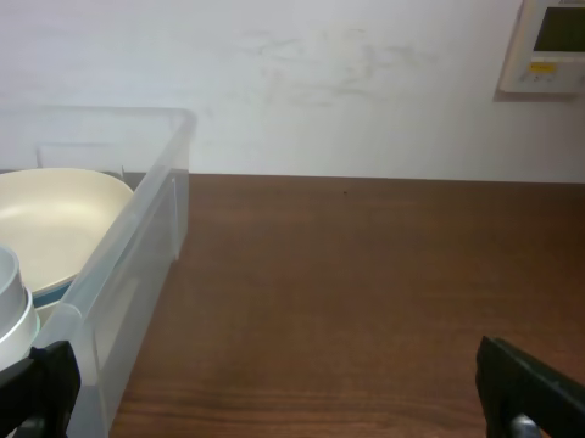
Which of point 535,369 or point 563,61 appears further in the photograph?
point 563,61

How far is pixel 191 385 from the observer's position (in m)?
0.28

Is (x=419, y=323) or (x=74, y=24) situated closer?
(x=419, y=323)

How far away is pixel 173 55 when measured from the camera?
0.53 metres

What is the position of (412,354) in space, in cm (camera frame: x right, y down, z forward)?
(9.6, 10.9, 32.4)

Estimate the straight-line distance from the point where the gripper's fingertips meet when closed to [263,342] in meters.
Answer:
0.24

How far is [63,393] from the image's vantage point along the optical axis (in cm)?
8.8

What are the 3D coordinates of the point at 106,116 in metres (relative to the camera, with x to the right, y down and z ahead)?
(-0.204, -0.113, 0.420)

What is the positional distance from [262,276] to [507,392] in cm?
32.8

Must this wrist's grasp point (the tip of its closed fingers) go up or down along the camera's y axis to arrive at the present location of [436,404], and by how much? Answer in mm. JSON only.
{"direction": "down", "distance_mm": 97}

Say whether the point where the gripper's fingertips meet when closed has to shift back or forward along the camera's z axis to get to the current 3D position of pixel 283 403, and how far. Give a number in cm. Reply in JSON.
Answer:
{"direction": "forward", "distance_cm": 18.1}

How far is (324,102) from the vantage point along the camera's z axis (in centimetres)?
57.5

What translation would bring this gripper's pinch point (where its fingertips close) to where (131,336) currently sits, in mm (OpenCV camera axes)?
(-108, 49, 178)

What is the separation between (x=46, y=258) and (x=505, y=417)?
0.39m

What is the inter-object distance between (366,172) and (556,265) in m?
0.28

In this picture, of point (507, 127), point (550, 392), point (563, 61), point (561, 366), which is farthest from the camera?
point (507, 127)

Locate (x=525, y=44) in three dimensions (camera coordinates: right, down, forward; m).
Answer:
(0.307, -0.231, 0.537)

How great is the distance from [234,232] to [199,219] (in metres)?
0.06

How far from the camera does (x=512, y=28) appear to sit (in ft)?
1.75

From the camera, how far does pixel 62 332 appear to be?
0.15 m

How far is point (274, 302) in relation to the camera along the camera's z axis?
36.6cm

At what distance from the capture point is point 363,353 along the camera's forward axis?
12.64 inches

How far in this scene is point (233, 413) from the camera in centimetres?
26.6

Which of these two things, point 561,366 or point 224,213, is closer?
point 561,366

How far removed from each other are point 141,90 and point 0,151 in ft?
0.66

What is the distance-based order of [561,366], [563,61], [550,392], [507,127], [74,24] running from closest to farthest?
1. [550,392]
2. [561,366]
3. [74,24]
4. [563,61]
5. [507,127]

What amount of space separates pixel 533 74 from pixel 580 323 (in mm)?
354
